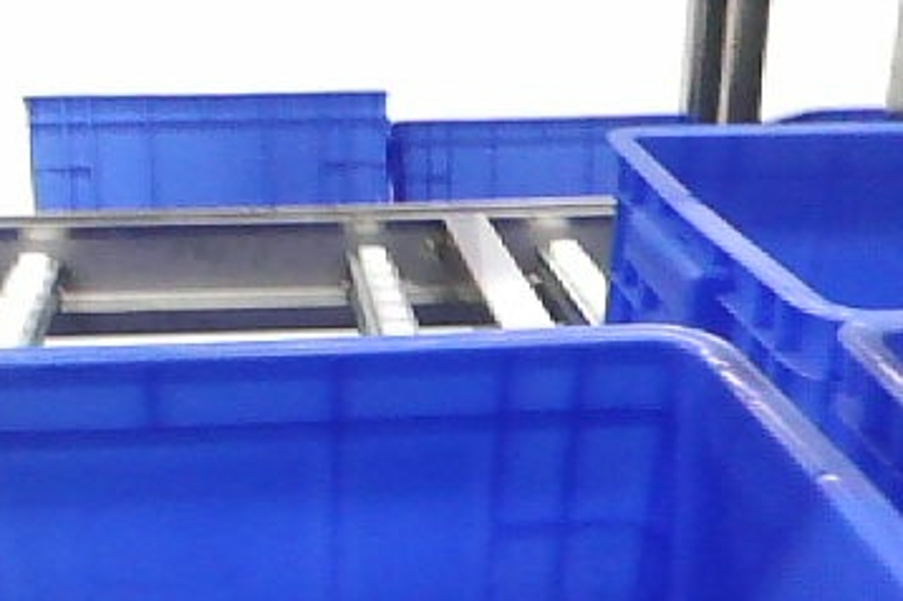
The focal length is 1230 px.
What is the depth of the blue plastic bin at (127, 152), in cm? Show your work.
Real size ≈ 36.6 cm
Edge pixels: (32, 154), (385, 146)
Apparent size = √((385 − 32)² + (154 − 146)²) = 353 px
Depth = focal length × real size / apparent size = 1230 × 36.6 / 353 = 127.5 cm
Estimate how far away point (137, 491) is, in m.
0.466
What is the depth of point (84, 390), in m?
0.446
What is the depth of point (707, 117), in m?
1.530
